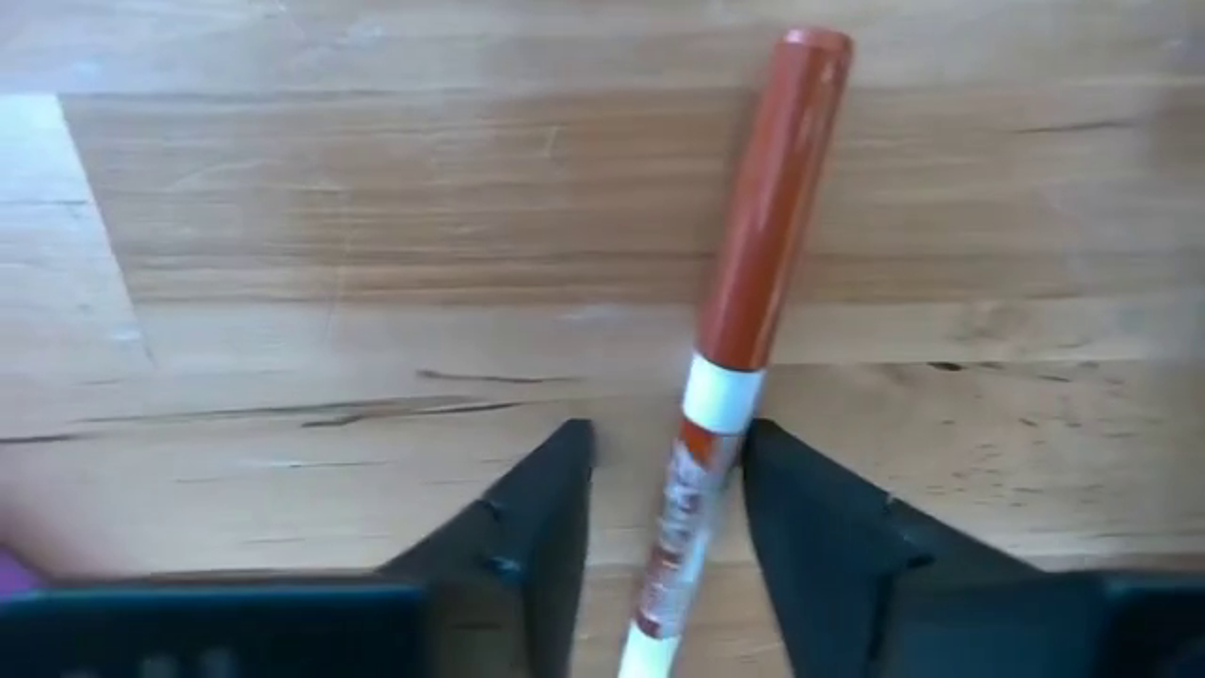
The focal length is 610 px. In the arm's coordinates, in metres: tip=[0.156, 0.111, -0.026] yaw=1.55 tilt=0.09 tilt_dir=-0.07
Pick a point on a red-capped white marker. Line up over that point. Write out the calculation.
Red-capped white marker: pixel (725, 358)
Spot straight below the gripper: (672, 444)
Error right in the image ≈ 0.005 m
Error up in the image ≈ 0.024 m
Image right, in the arm's axes = (cos(yaw), sin(yaw)) = (cos(1.55), sin(1.55)) = (0.021, 1.000)
Image up, in the arm's axes = (-sin(yaw), cos(yaw)) = (-1.000, 0.021)
Move = error right × image right + error up × image up = 0.005 × (0.021, 1.000) + 0.024 × (-1.000, 0.021) = (-0.024, 0.006) m
Target = tip + move = (0.156, 0.111) + (-0.024, 0.006) = (0.132, 0.117) m
Distance to move = √((-0.024)² + 0.006²) = 0.025 m
Lined up before the move (within 0.02 m)? 0.025 ≥ 0.02, so no
